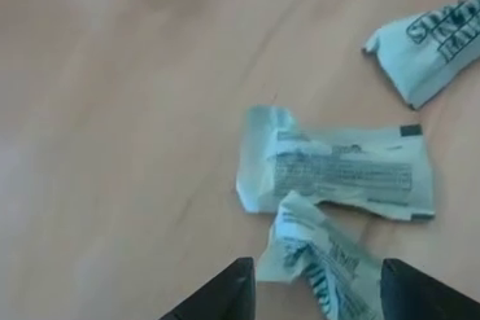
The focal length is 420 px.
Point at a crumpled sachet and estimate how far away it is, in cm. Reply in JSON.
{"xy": [319, 275], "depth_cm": 11.9}
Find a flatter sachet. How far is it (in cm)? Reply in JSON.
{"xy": [340, 174], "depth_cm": 12.6}
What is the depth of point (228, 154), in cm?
13.5
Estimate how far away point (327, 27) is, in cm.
14.5
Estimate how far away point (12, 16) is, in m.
0.151
